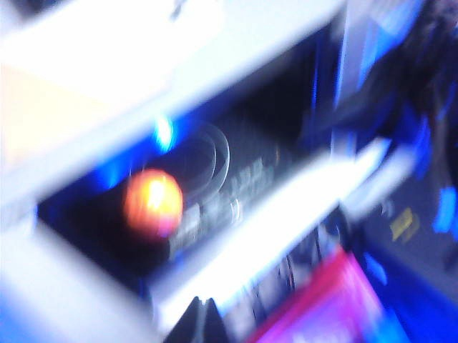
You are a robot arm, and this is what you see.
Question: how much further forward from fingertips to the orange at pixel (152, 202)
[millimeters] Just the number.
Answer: 253

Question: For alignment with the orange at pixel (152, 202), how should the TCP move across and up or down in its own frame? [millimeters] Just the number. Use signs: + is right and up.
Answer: -91, -138

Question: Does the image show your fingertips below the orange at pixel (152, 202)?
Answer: yes

